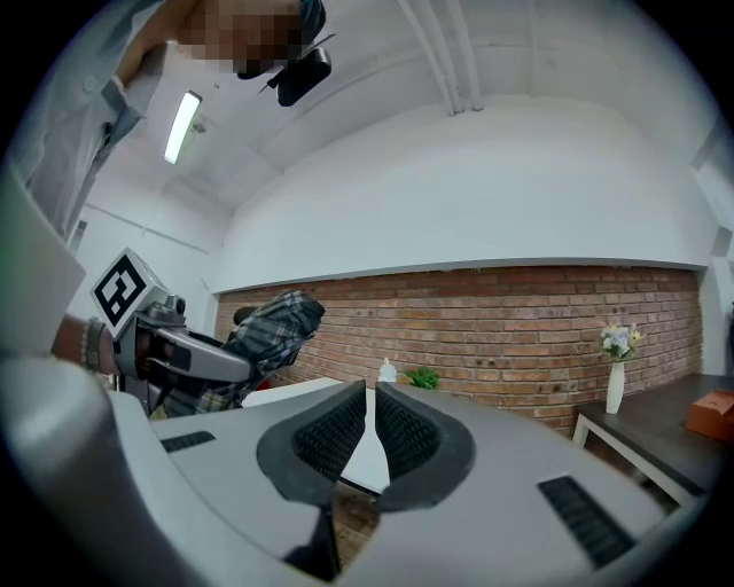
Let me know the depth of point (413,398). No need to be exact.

Maybe 8 centimeters.

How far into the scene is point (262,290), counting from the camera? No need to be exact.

The depth is 191 centimeters.

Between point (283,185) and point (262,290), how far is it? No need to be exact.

It comes to 147 centimeters.

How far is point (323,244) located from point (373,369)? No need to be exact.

That's roughly 95 centimeters.

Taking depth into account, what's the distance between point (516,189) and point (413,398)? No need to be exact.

Straight line: 114 centimeters.

